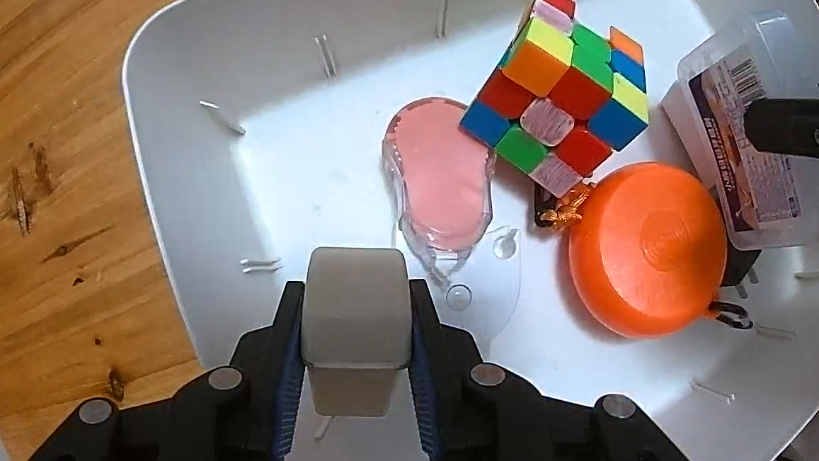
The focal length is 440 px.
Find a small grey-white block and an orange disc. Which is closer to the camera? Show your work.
Small grey-white block: at (354, 312), depth ≈ 9.5 cm
Orange disc: at (644, 258), depth ≈ 13.8 cm
Depths: 9.5 < 13.8
Closer: small grey-white block
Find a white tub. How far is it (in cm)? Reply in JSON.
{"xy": [224, 7], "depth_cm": 13.5}
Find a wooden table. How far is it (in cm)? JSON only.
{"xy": [69, 64], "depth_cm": 22.7}
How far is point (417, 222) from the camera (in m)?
0.155
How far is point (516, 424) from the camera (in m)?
0.062
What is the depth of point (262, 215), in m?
0.194
